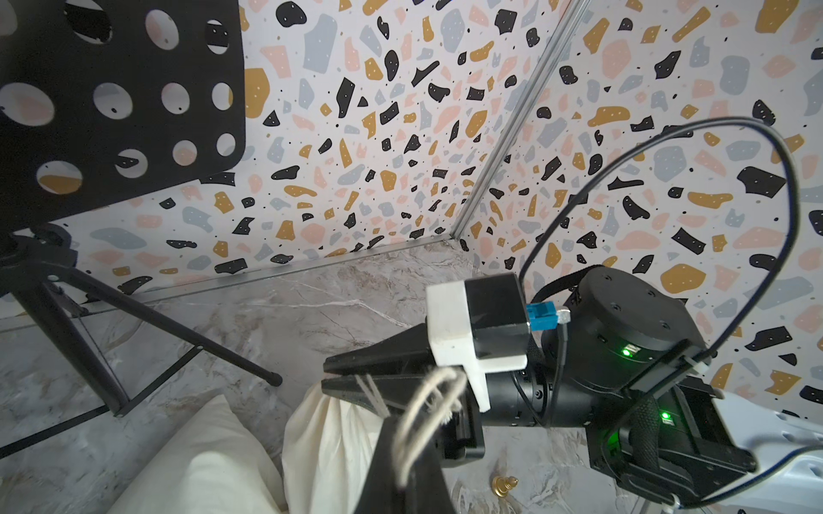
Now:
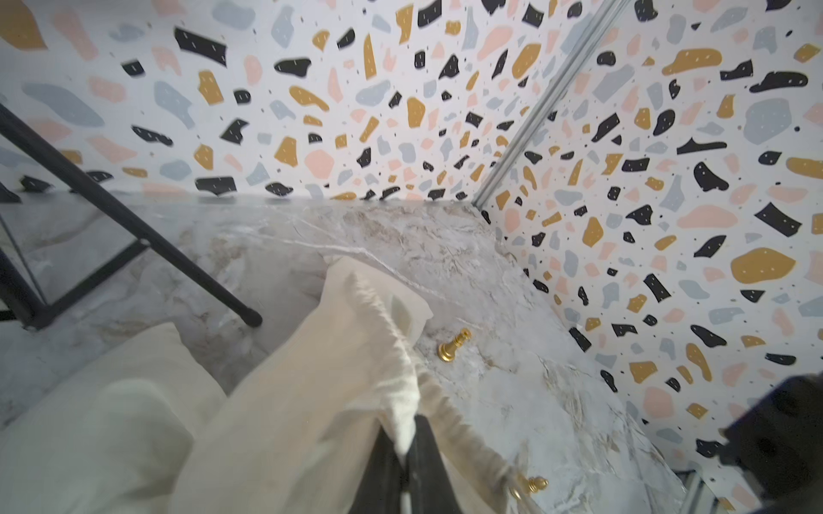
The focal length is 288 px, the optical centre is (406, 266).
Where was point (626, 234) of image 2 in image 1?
[579, 256]
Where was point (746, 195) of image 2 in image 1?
[663, 222]
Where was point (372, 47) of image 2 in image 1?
[346, 146]
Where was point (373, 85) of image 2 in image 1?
[351, 170]
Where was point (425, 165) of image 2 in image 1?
[403, 214]
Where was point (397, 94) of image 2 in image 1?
[371, 171]
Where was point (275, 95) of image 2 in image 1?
[273, 195]
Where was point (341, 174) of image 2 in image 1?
[332, 237]
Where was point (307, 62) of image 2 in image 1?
[297, 168]
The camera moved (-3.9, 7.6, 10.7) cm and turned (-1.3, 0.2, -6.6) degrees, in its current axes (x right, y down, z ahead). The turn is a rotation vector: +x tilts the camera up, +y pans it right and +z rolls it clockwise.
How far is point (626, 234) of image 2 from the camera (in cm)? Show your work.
In image 1: (579, 256)
Lens distortion: small
With the camera's turn undone = (579, 256) rotated by (1.3, -0.2, 6.6) degrees = (578, 269)
Shift in x = 578 − 626 = -48 px
Pixels from centre = 578 − 406 = 172 px
Depth = (focal length × move right − pixels from centre × move ahead) ÷ shift = (288 × (-3.9) − 172 × 10.7) ÷ (-48) = (-1123.2 − 1840.4) ÷ (-48) = -2963.6 ÷ (-48) = 61.7 cm
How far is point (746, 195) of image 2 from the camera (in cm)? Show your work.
In image 1: (663, 222)
Lens distortion: small
With the camera's turn undone = (663, 222) rotated by (1.3, -0.2, 6.6) degrees = (666, 245)
Shift in x = 666 − 746 = -80 px
Pixels from centre = 666 − 406 = 260 px
Depth = (focal length × move right − pixels from centre × move ahead) ÷ shift = (288 × (-3.9) − 260 × 10.7) ÷ (-80) = (-1123.2 − 2782) ÷ (-80) = -3905.2 ÷ (-80) = 48.8 cm
